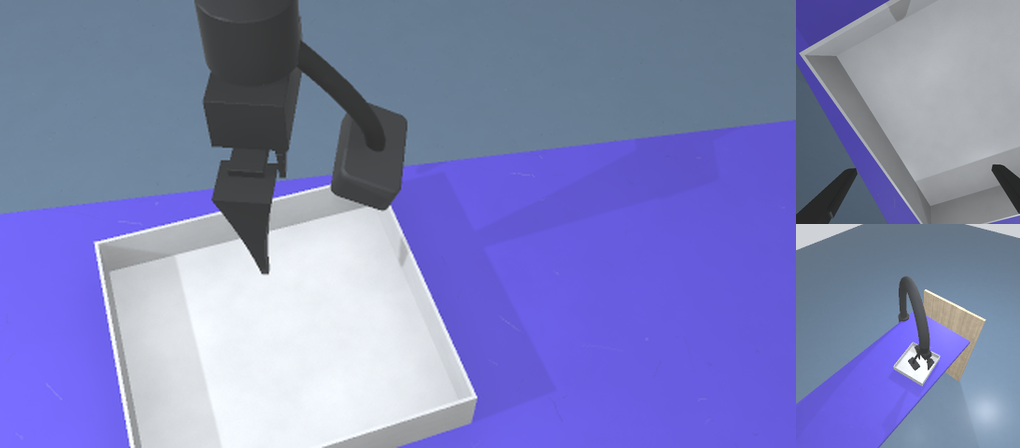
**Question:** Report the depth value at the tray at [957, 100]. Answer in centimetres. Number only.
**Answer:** 13.7

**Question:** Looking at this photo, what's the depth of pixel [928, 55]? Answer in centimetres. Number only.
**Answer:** 12.5

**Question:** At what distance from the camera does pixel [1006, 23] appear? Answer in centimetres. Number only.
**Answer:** 10.9

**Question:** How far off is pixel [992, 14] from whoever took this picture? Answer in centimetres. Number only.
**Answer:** 10.8

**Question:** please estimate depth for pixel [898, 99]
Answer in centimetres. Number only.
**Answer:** 14.3

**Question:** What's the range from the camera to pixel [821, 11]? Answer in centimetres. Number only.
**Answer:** 12.5

